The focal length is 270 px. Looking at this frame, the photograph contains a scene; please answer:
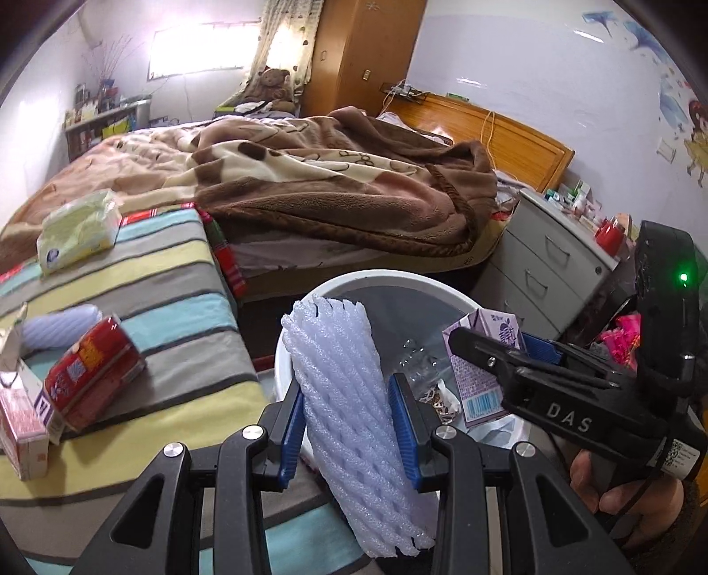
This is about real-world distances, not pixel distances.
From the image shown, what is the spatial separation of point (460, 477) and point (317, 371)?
7.0 centimetres

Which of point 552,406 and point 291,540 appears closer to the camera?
point 552,406

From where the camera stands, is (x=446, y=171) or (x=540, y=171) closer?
(x=446, y=171)

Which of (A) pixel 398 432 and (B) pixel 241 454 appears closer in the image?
(B) pixel 241 454

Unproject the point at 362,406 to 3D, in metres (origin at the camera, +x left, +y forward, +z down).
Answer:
(-0.004, 0.104, 0.038)

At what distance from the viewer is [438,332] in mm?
313

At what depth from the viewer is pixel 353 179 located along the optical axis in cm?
64.3

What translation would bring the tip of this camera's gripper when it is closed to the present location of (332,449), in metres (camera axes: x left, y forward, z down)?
(0.007, -0.035, 0.019)

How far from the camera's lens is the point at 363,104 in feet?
5.135

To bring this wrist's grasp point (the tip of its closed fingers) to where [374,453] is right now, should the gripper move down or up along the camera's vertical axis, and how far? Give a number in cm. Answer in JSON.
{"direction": "down", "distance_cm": 2.0}

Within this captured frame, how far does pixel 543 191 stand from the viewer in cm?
87.9

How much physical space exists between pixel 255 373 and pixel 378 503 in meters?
0.143

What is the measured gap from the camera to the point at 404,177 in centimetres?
68.5

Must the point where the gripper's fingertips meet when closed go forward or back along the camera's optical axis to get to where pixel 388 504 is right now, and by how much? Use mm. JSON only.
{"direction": "back", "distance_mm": 49}

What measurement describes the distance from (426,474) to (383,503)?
3.1 centimetres

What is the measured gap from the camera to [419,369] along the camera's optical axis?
302mm

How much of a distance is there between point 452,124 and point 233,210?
56.97 inches

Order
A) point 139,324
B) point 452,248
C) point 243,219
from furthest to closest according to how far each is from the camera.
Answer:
point 452,248, point 243,219, point 139,324

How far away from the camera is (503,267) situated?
84.0cm

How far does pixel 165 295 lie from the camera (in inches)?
8.69

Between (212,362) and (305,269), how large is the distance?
367mm

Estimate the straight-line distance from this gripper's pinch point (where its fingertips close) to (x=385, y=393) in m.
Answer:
0.024

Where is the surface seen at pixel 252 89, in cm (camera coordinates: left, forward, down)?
(84.1, 163.7, -189.7)

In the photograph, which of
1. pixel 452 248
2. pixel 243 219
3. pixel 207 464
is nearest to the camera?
pixel 207 464

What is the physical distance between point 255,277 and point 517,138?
1.294 meters

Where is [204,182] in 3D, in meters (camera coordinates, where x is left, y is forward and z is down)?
(0.334, 0.504, -0.290)

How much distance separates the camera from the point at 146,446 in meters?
0.129
